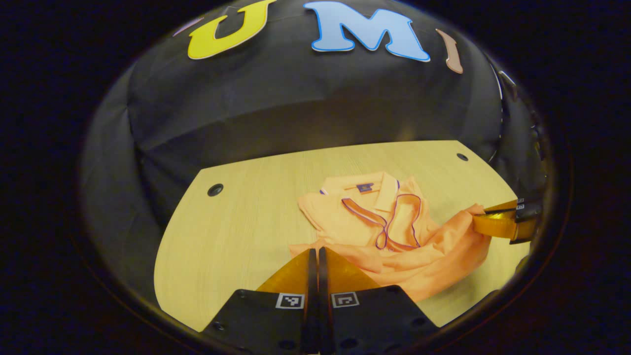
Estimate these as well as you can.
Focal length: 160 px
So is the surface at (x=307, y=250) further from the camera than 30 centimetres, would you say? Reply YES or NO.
NO
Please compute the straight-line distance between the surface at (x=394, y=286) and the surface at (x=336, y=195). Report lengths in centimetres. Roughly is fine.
A string stretched from the surface at (x=394, y=286) to the surface at (x=336, y=195) would measure 26 centimetres.
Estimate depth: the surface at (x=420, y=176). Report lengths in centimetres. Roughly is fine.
Seen from the camera, the surface at (x=420, y=176) lies at a depth of 36 centimetres.
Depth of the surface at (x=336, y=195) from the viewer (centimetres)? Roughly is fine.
Measured from the camera, the surface at (x=336, y=195) is 32 centimetres away.
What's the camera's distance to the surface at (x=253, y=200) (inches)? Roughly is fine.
The surface at (x=253, y=200) appears at a camera distance of 14 inches.
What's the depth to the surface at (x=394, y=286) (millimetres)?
The camera is separated from the surface at (x=394, y=286) by 62 millimetres.
